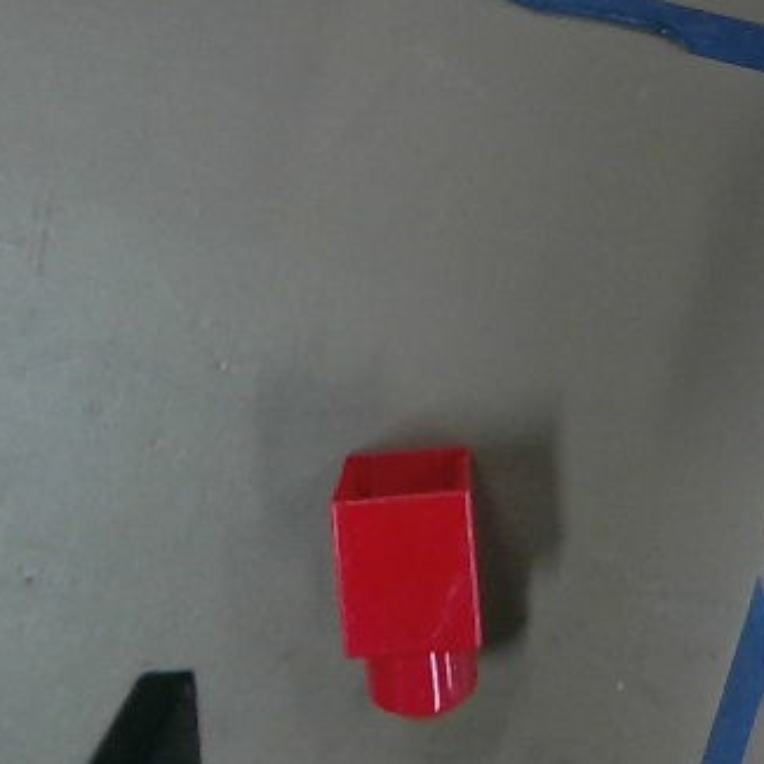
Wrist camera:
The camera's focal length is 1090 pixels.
(1) Still short of the red block seen at 400,511 after the jaws advance 1 inch straight ahead?
Solution: yes
(2) Tell me the horizontal and vertical moves to align the end effector with the red block seen at 400,511. Give it in inches.
Solution: left 0.8 / up 0.1
